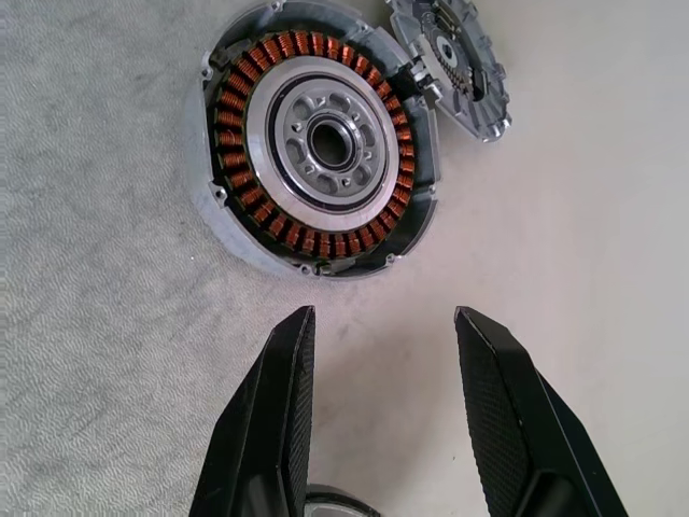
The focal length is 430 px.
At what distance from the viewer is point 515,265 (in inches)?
8.79

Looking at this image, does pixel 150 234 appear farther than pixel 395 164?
No

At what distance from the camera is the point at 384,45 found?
0.153 meters

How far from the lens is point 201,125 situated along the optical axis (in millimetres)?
110

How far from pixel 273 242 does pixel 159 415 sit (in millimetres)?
62

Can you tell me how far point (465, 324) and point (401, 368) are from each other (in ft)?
0.280

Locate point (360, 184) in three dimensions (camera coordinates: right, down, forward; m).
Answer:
(0.006, -0.023, 0.146)

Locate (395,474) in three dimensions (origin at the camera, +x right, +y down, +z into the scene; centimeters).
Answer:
(2.1, 8.7, 16.5)

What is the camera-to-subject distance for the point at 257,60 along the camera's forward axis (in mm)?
129

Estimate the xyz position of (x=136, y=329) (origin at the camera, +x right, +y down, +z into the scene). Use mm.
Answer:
(-61, 23, 125)

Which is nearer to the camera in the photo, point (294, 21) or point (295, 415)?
point (295, 415)

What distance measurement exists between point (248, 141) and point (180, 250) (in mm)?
40

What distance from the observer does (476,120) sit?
0.591ft

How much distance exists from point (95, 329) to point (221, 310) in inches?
1.42

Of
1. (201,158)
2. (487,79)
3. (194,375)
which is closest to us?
(201,158)

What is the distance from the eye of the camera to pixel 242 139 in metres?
0.125

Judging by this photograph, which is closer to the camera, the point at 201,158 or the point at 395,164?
the point at 201,158

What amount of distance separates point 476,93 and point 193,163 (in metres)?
0.142

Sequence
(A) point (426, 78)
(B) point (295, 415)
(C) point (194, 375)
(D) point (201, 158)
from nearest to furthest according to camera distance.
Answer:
1. (B) point (295, 415)
2. (D) point (201, 158)
3. (C) point (194, 375)
4. (A) point (426, 78)

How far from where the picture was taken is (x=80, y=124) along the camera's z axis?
0.120m

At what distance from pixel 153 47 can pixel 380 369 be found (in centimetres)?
13.8

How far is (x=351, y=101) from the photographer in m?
0.145

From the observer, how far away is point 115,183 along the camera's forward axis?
0.124 meters
